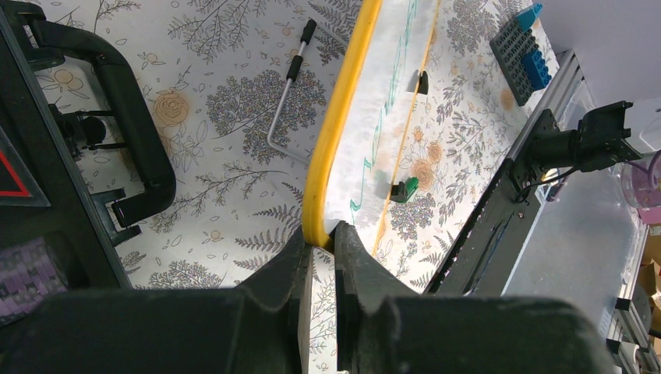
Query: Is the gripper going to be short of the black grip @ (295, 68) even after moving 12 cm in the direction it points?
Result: Yes.
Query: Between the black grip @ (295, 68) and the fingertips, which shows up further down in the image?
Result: The fingertips.
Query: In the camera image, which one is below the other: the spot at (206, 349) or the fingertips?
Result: The spot at (206, 349).
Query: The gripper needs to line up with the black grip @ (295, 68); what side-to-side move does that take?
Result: Left: 3.7 cm.
